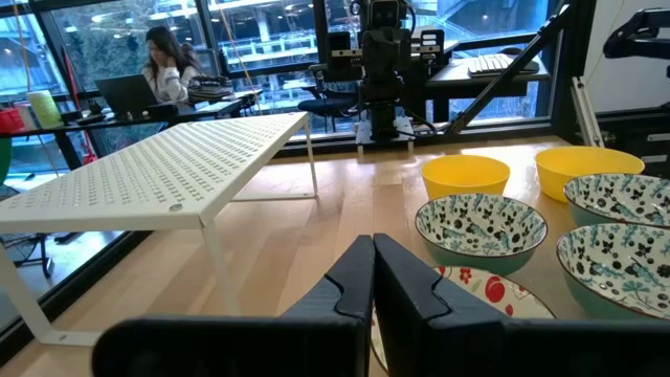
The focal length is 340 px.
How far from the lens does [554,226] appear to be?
416 mm

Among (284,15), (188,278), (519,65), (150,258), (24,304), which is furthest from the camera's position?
(284,15)

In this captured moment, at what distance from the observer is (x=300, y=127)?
0.474 metres

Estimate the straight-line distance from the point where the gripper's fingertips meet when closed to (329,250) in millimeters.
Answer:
323

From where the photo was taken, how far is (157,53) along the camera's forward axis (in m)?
2.100

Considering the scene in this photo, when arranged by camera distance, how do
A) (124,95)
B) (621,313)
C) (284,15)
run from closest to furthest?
(621,313) → (124,95) → (284,15)

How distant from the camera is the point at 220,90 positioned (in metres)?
2.240

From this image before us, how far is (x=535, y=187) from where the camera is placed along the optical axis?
512 mm

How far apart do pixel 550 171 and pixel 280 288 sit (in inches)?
14.91

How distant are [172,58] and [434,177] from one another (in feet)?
7.200

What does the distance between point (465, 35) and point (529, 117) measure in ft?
8.645

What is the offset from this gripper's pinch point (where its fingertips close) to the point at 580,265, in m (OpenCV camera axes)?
(0.207, 0.047, 0.191)

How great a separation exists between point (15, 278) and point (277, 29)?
3.152m

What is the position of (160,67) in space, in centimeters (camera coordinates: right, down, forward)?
(-112.3, -78.8, 212.7)

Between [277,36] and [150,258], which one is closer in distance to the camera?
[150,258]

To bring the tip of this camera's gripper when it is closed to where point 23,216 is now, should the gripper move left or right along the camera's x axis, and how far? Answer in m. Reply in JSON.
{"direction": "left", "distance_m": 0.264}

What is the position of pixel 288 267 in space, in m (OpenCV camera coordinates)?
(-0.060, 0.090, 0.406)

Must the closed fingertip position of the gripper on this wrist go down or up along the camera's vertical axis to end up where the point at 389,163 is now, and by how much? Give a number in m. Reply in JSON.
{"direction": "up", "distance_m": 0.076}

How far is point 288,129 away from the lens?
0.431 m

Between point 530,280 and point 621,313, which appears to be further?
point 530,280

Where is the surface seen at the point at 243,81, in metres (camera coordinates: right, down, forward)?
(-0.900, -1.053, 3.209)

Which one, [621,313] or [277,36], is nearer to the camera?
[621,313]

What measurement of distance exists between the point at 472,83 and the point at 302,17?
7.837 ft

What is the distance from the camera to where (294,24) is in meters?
3.019

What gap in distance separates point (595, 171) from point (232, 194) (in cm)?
49.1

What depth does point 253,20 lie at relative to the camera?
3.020 meters

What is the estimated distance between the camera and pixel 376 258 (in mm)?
87
